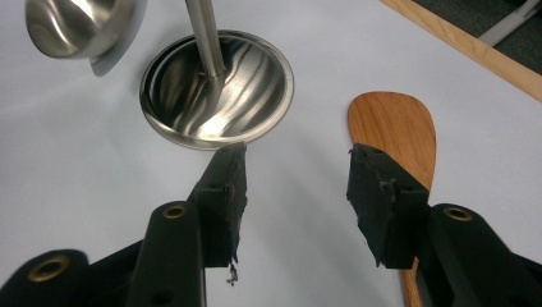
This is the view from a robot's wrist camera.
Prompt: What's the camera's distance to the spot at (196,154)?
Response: 9.4 inches

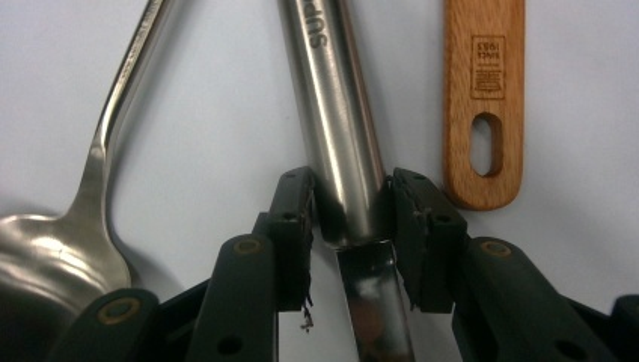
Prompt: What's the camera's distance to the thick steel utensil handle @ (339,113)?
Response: 3.4 inches

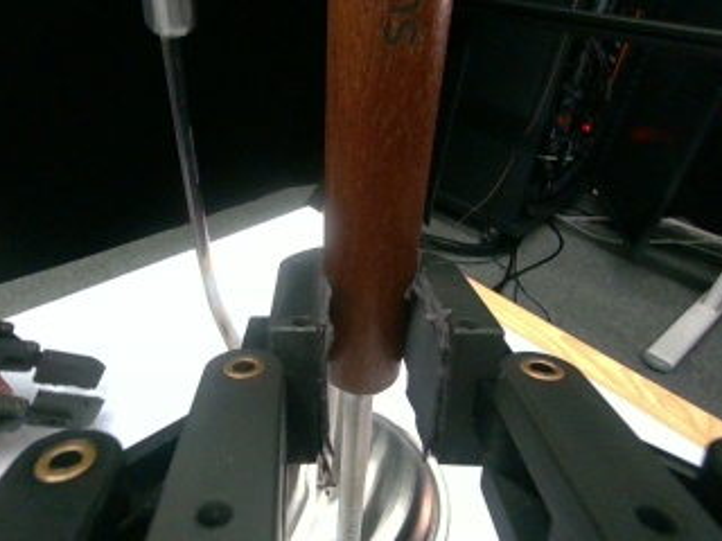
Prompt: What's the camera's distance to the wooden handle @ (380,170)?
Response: 3.1 inches

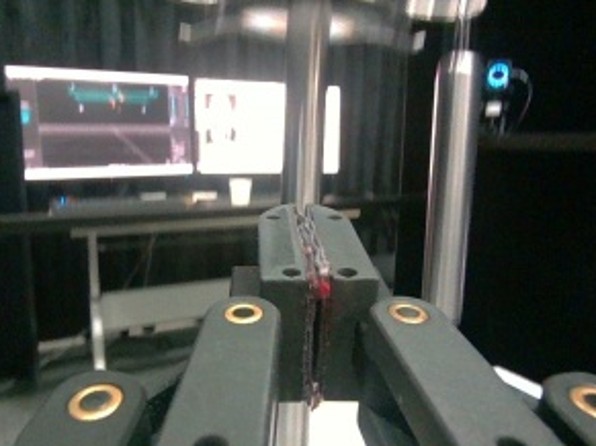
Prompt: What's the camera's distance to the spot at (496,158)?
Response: 59.2 inches

